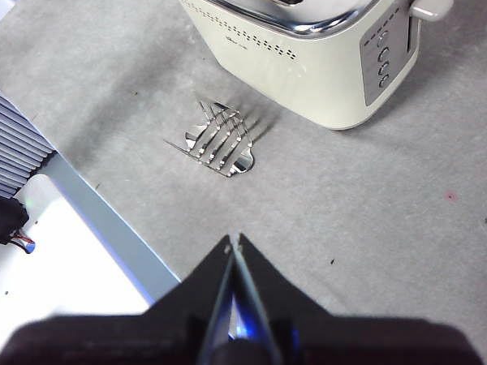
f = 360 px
### Along the approach axis only, how far from the fingertips to the toaster? Measure in centimetres.
about 20.2cm

### vertical gripper-frame offset to the toaster? Measure in centimetres.
up: 5.9cm

### Give the horizontal offset in the image from the fingertips to the toaster. Measure in centimetres.
right: 7.3cm

